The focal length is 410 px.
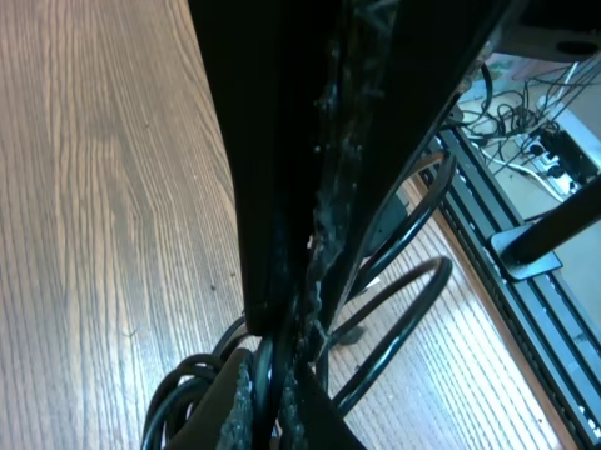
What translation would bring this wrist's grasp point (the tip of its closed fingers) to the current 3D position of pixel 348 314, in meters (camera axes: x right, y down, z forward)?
(0.049, 0.045, 0.267)

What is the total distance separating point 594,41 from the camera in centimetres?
8.4

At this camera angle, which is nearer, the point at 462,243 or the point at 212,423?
the point at 212,423

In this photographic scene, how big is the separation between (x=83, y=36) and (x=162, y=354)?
42.1 cm

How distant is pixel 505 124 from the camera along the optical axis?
1544mm

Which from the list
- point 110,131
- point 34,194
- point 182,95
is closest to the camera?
point 34,194

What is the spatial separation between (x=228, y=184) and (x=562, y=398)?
1.126 ft

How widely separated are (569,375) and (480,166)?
0.664ft

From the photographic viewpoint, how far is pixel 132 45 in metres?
0.50

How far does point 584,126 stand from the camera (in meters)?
1.60

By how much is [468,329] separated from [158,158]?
0.35 metres

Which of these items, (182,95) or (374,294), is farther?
(182,95)

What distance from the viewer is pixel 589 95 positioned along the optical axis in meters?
1.60

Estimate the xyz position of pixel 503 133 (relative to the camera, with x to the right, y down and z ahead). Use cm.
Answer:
(73.3, -33.3, 151.6)

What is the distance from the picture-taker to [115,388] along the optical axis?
0.32m

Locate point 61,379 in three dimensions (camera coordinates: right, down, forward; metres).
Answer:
(-0.196, 0.127, 0.319)

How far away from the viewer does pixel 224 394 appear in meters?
0.07

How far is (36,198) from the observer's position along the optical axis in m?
0.39

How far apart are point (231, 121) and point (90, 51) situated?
53.7 cm

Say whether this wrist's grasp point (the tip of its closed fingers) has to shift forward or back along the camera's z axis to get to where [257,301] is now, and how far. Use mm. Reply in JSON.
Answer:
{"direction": "back", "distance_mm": 20}

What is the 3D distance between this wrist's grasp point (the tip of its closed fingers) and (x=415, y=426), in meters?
0.28

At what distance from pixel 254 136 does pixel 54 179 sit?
16.75 inches

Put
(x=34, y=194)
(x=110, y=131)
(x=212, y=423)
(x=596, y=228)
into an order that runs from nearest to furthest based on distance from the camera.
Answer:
(x=212, y=423), (x=34, y=194), (x=110, y=131), (x=596, y=228)

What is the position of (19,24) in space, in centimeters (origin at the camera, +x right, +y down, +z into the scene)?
(-36.8, -26.3, 50.5)

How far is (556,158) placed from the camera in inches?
60.08

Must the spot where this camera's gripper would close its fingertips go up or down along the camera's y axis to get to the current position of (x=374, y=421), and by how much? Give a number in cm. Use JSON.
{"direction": "down", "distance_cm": 12.3}
